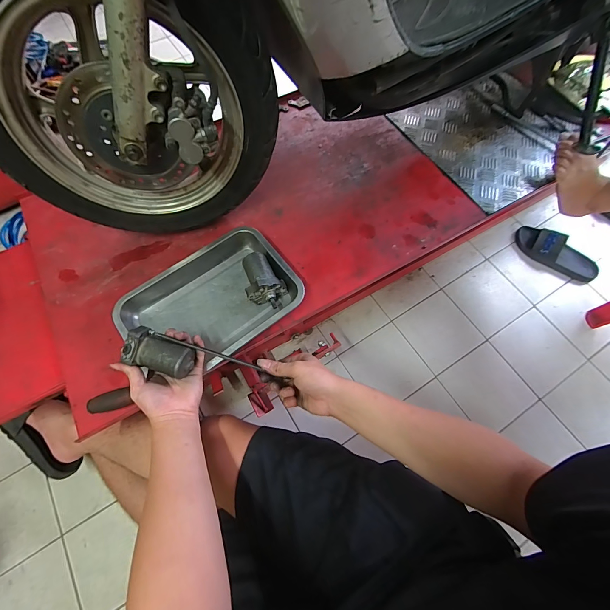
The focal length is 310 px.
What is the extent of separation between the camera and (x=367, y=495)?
1.344 ft

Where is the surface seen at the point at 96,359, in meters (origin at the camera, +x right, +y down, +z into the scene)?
(-0.377, 0.098, 0.561)

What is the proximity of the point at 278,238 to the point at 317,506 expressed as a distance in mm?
483

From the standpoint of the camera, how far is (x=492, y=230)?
97.4cm

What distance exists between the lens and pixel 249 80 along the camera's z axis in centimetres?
44.9

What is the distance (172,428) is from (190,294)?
27.4 cm

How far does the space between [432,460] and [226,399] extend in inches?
23.97

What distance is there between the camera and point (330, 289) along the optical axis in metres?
0.623

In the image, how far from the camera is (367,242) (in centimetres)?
65.5

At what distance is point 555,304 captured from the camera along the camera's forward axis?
34.14 inches

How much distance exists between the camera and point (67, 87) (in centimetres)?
40.1

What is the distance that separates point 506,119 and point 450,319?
52.5 centimetres

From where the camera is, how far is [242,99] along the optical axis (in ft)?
1.542

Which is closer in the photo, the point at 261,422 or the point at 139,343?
the point at 139,343

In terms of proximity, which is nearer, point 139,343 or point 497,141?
point 139,343

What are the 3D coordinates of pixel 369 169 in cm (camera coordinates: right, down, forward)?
(15.4, -32.1, 73.2)

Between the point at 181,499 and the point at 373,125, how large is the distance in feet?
2.822

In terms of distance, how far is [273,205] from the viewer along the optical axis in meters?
0.702

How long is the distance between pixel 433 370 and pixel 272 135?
0.707 m

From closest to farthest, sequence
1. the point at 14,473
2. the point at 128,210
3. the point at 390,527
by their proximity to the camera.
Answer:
the point at 390,527, the point at 128,210, the point at 14,473

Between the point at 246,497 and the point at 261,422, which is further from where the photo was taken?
the point at 261,422

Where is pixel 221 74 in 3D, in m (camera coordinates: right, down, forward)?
(-0.118, -0.328, 0.441)

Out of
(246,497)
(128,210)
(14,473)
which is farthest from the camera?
(14,473)
